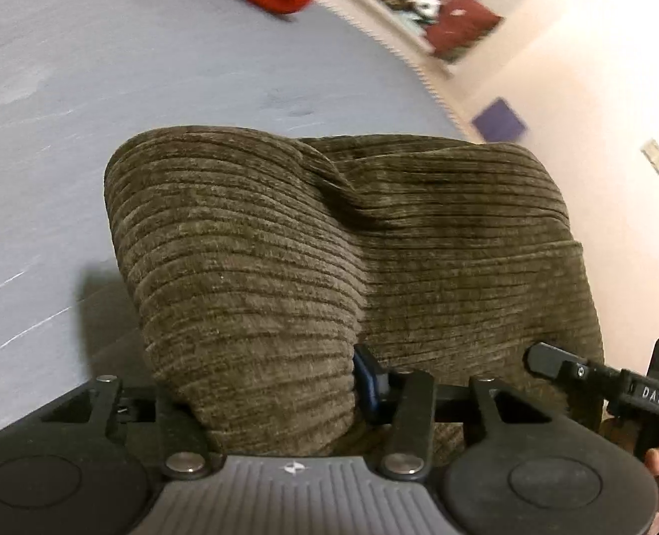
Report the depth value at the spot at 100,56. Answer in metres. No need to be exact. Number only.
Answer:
0.31
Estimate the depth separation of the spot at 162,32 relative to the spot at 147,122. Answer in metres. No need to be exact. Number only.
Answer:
0.11
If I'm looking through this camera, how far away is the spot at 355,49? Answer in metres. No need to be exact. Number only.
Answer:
1.03
